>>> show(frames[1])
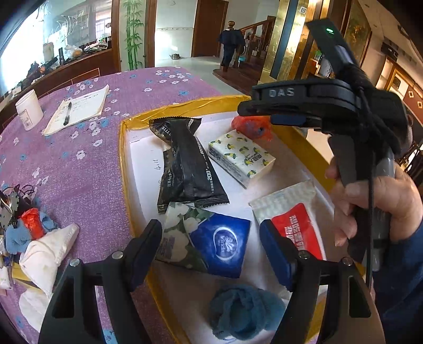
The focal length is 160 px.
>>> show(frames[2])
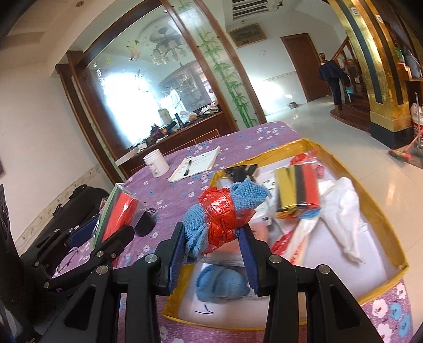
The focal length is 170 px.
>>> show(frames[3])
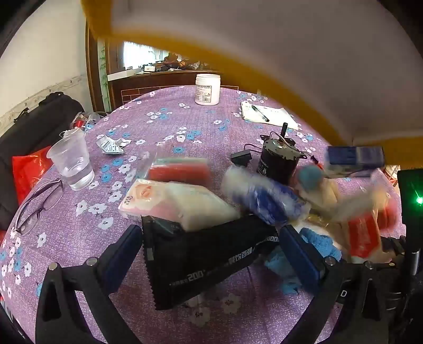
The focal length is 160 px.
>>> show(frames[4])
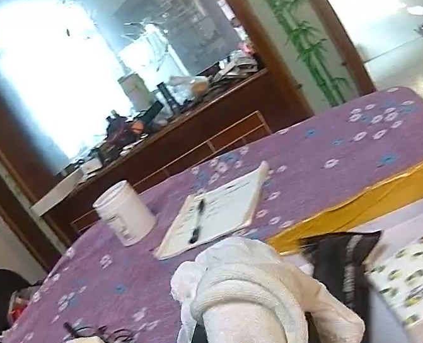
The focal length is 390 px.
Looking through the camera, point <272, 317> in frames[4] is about 0.097 m away.
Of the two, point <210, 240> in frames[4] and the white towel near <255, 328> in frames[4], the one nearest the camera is the white towel near <255, 328> in frames[4].
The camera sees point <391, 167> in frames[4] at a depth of 0.433 m.
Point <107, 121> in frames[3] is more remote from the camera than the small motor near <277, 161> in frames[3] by 0.179 m.
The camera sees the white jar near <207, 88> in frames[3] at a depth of 0.484 m.
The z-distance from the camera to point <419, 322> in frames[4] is 0.194 m.
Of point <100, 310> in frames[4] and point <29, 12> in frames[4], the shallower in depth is point <100, 310> in frames[4].
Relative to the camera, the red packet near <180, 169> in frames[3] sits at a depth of 0.223 m.
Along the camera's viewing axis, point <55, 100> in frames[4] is 1.730 m out.
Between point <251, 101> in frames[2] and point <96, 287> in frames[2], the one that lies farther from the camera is point <251, 101> in frames[2].
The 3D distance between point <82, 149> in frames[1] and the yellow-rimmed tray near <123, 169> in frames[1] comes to 0.150 m.
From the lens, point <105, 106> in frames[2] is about 1.542 m away.
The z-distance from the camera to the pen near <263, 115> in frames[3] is 0.462 m.
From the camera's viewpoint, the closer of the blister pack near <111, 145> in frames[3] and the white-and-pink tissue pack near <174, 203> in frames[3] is the white-and-pink tissue pack.
